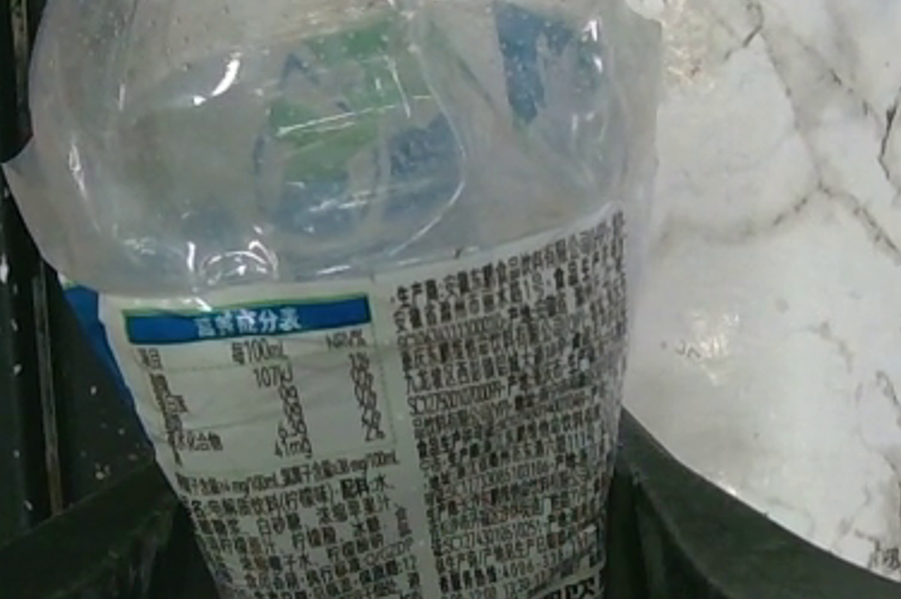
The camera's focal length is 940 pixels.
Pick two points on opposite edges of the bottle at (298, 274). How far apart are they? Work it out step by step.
True span ≈ 5.4 cm
Edge pixels: (48, 259), (629, 294)
Apparent span = √((629 − 48)² + (294 − 259)²) = 582 px
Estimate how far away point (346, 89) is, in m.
0.078
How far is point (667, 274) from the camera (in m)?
0.232
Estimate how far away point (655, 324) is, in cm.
23.3
